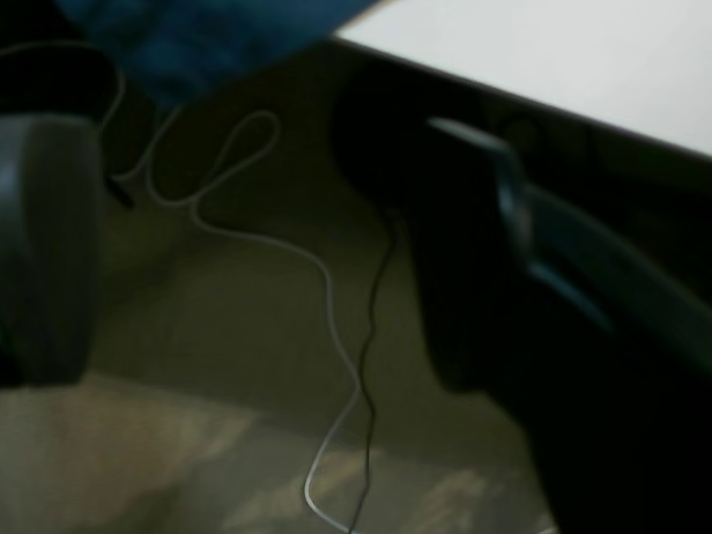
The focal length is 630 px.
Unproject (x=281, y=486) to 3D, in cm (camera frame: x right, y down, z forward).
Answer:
(-12.9, 35.9, 107.0)

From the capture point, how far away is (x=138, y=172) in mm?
865

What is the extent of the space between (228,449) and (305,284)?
29.9cm

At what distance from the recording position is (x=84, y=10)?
0.148 metres

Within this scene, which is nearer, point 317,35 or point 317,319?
point 317,35

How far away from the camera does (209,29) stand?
0.512 ft

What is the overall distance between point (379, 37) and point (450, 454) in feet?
3.425

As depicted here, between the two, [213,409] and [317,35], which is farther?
[213,409]

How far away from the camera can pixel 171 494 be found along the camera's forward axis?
3.366 feet

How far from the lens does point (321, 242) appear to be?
965mm

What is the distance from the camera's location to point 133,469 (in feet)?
3.271

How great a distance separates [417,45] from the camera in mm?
168

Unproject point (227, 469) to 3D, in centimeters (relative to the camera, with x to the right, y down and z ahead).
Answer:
(-21.3, 32.8, 103.7)

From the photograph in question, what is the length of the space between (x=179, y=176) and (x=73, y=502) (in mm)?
556

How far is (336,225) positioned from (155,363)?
1.147ft

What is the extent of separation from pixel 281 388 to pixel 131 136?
0.456 metres

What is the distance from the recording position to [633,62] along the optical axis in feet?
0.605

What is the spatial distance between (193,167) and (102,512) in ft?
1.912

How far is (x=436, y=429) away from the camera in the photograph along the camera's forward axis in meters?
1.109

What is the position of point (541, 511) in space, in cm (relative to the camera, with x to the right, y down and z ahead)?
(31.2, 42.2, 121.1)

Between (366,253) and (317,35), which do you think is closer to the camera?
(317,35)
